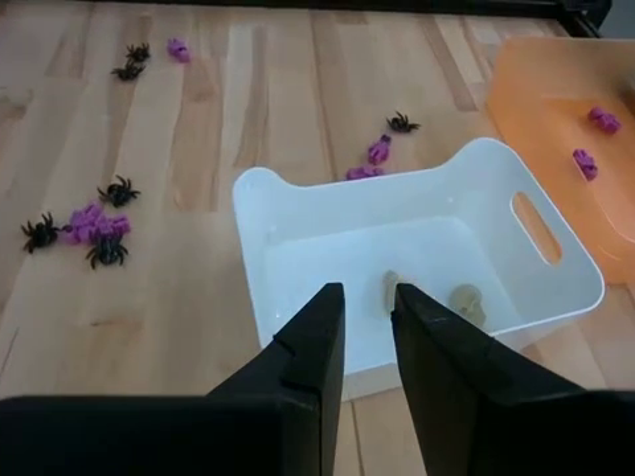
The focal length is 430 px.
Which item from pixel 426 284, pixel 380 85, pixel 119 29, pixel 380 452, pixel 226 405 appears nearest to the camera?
pixel 226 405

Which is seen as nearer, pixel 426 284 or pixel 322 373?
pixel 322 373

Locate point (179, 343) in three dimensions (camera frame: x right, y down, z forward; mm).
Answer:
(-89, 68, 283)

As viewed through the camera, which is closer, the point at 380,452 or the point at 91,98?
the point at 380,452

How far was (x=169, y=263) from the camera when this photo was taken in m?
0.317

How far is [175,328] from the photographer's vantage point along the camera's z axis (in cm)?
28.8

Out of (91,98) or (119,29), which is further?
(119,29)

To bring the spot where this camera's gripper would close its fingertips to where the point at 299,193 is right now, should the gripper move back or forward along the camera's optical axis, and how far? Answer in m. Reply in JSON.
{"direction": "forward", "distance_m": 0.184}

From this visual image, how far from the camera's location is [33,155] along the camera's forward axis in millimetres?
370

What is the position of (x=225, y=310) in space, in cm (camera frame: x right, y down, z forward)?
(-6.2, 4.9, 29.8)

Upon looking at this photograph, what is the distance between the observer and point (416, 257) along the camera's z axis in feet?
1.074

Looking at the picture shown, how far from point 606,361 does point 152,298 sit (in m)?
0.318

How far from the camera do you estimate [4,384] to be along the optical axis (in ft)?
0.859

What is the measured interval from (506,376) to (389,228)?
282 millimetres

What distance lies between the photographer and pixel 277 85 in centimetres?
44.9

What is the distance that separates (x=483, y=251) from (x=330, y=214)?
125mm

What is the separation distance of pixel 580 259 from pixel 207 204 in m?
0.268

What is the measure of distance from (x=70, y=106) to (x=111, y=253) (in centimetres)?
18.3

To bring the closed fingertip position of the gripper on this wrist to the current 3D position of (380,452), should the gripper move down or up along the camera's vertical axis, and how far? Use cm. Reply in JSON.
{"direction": "down", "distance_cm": 10.8}

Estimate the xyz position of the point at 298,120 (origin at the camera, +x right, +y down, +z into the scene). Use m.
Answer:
(-0.018, -0.113, 0.418)

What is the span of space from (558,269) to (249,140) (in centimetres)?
27.5

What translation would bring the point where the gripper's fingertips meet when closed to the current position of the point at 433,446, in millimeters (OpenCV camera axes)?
(6, 21, -29)

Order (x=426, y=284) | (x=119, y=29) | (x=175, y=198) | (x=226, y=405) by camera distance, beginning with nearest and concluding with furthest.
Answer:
(x=226, y=405), (x=426, y=284), (x=175, y=198), (x=119, y=29)

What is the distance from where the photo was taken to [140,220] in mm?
338

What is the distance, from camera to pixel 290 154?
0.390 m

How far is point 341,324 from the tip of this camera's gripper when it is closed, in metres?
0.026

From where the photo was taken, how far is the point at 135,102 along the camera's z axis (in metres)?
0.418
